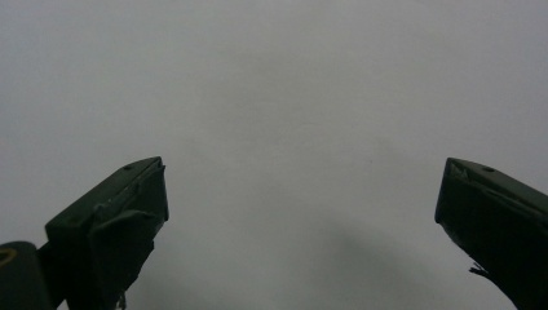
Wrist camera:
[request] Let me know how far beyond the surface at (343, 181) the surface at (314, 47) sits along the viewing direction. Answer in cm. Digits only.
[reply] 3.5
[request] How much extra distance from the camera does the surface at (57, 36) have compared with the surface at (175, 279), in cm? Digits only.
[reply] 5.2
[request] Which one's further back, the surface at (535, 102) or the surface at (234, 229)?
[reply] surface at (535, 102)
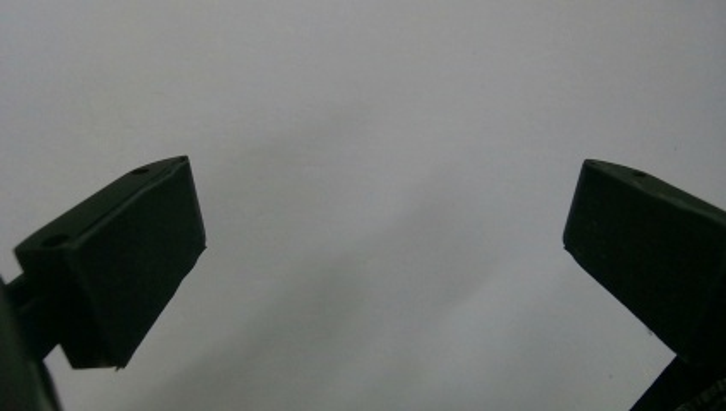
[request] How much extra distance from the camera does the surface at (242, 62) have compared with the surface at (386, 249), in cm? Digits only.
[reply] 4.3
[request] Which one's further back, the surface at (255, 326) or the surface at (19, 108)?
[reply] surface at (19, 108)
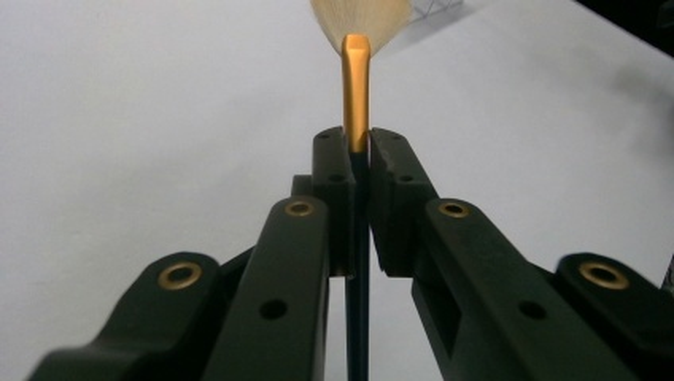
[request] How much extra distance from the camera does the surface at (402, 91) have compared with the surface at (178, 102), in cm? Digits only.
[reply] 6.2
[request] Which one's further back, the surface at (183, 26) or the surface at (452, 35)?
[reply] surface at (452, 35)
